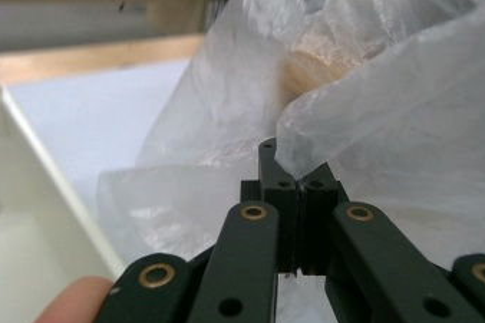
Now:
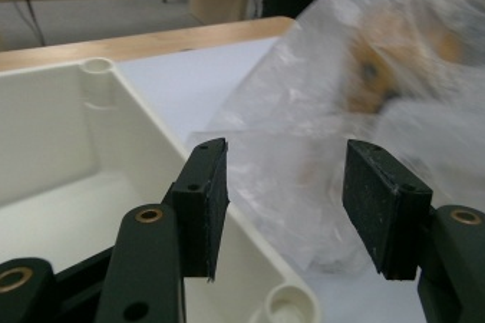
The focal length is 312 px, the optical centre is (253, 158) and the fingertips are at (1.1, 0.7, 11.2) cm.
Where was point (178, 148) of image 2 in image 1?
[68, 196]
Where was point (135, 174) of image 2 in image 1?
[40, 216]
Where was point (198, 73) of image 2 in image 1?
[135, 93]
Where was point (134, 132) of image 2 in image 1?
[31, 171]
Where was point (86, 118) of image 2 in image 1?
out of view
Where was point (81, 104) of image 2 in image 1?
out of view
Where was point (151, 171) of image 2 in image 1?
[53, 215]
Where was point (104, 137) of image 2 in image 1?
[1, 173]
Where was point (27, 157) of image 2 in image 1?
out of view
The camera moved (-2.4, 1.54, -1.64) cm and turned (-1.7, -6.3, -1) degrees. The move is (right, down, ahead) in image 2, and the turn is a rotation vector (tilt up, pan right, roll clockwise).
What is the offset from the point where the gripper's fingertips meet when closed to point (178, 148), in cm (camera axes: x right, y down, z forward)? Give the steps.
Match in image 1: (68, 196)
Lens distortion: small
Corrected for the turn = (68, 196) rotated by (1.7, 6.3, 1) degrees = (112, 182)
Shift in x = 112 - 178 = -66 px
Pixels from centre = 112 - 253 = -141 px
Depth = (focal length * move right - pixels from centre * move ahead) / shift = (312 * (-2.4) - (-141) * (-1.64)) / (-66) = (-748.8 - 231.24) / (-66) = -980.04 / (-66) = 14.8 cm
Right of the camera = (x - centre x) * depth / focal length = (178 - 253) * 14.8 / 312 = -3.6 cm
Down from the camera = (y - centre y) * depth / focal length = (148 - 158) * 14.8 / 312 = -0.5 cm
Offset = (right, down, depth) - fingertips = (-3.6, -0.5, 14.8) - (1.1, 0.7, 11.2) = (-4.7, -1.2, 3.6) cm
Between the fingers? no
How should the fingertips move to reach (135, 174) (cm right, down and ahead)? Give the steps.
Match in image 1: (40, 216)
Lens distortion: small
Corrected for the turn = (40, 216) rotated by (1.7, 6.3, 1) degrees = (87, 200)
Shift in x = 87 - 135 = -48 px
Pixels from centre = 87 - 253 = -166 px
Depth = (focal length * move right - pixels from centre * move ahead) / shift = (312 * (-2.4) - (-166) * (-1.64)) / (-48) = (-748.8 - 272.24) / (-48) = -1021.04 / (-48) = 21.3 cm
Right of the camera = (x - centre x) * depth / focal length = (135 - 253) * 21.3 / 312 = -8.1 cm
Down from the camera = (y - centre y) * depth / focal length = (174 - 158) * 21.3 / 312 = 1.1 cm
Offset = (right, down, depth) - fingertips = (-8.1, 1.1, 21.3) - (1.1, 0.7, 11.2) = (-9.2, 0.4, 10.1) cm
Between the fingers? no
